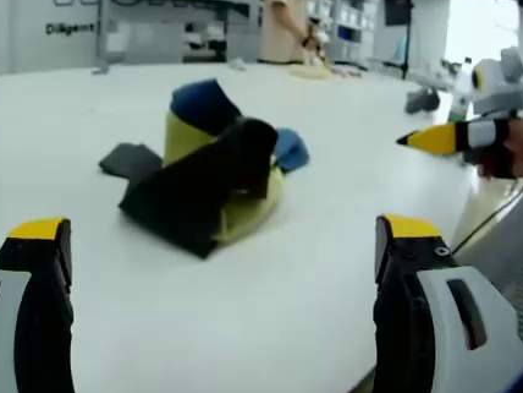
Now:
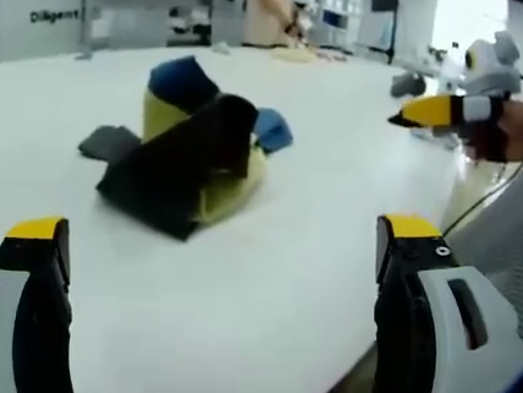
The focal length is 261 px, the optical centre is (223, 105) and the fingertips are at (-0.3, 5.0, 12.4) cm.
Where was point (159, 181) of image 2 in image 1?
[181, 201]
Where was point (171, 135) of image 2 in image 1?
[194, 157]
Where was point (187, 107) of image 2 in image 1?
[210, 130]
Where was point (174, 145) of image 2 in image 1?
[195, 165]
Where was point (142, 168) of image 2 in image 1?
[164, 187]
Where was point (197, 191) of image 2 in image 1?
[218, 210]
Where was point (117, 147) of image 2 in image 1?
[138, 165]
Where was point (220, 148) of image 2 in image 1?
[241, 170]
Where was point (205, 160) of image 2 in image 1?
[226, 182]
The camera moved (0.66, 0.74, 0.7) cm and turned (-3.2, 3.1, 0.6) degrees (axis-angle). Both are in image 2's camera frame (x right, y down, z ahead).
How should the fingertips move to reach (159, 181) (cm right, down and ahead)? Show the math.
Match in image 1: (181, 201)
Lens distortion: small
Corrected for the turn = (181, 201) rotated by (3.2, -3.1, -0.6) degrees = (168, 186)
Disparity in x = 168 − 159 = 9 px, too small to triangulate
Depth by eye ≈ 21.1 cm
Right of the camera ≈ -5.4 cm
Down from the camera ≈ 6.5 cm
From the fingertips = (right, down, depth) − fingertips = (-5.4, 6.5, 21.1) − (-0.3, 5.0, 12.4) = (-5.1, 1.5, 8.7) cm
Between the fingers? no
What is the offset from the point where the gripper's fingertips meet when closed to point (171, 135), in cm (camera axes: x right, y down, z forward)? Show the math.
Match in image 1: (194, 157)
Lens distortion: small
Corrected for the turn = (194, 157) rotated by (3.2, -3.1, -0.6) degrees = (180, 143)
Disparity in x = 180 − 171 = 9 px, too small to triangulate
Depth by eye ≈ 20.5 cm
Right of the camera = (x − centre x) × depth / focal length = (171 − 223) × 20.5 / 261 = -4.1 cm
Down from the camera = (y − centre y) × depth / focal length = (135 − 105) × 20.5 / 261 = 2.4 cm
From the fingertips = (right, down, depth) − fingertips = (-4.1, 2.4, 20.5) − (-0.3, 5.0, 12.4) = (-3.8, -2.6, 8.1) cm
Between the fingers? no
